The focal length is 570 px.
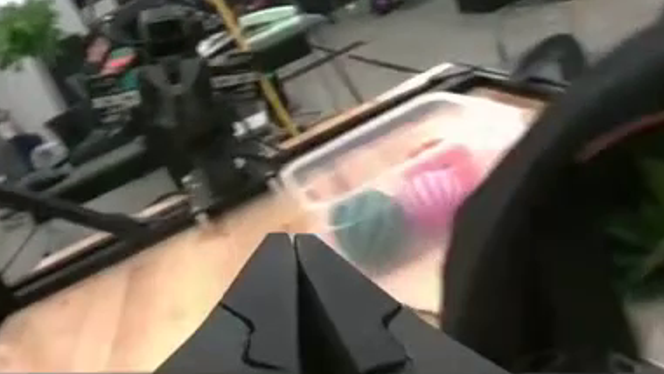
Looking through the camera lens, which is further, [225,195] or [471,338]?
[225,195]

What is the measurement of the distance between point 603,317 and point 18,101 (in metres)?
5.356

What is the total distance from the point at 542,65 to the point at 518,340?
573mm

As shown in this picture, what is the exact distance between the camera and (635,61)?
162mm

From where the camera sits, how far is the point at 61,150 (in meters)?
1.437

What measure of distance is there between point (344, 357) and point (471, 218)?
16.0cm

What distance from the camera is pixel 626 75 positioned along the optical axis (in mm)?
160

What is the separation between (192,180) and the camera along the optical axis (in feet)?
2.855

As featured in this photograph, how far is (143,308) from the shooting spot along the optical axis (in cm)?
59.9

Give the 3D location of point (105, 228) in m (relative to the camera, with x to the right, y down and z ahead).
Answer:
(-0.313, 0.058, 0.749)

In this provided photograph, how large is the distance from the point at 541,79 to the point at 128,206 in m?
0.750

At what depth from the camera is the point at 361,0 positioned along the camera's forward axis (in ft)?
17.676

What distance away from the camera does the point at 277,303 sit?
0.249 ft

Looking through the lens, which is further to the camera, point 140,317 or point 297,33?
point 297,33

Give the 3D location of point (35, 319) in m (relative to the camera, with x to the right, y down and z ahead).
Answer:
(-0.380, 0.171, 0.687)

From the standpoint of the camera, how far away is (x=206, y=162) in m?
0.758

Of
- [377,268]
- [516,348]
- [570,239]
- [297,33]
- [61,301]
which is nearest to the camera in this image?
[570,239]

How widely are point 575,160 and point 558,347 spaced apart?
5.8 centimetres

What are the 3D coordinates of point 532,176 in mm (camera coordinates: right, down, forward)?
(56, -3, 171)

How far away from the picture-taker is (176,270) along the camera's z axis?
65.3 cm

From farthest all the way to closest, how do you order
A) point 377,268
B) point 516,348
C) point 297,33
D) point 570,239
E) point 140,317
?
point 297,33 > point 140,317 > point 377,268 > point 516,348 > point 570,239

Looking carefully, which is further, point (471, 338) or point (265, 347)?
point (471, 338)

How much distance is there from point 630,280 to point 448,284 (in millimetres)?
65
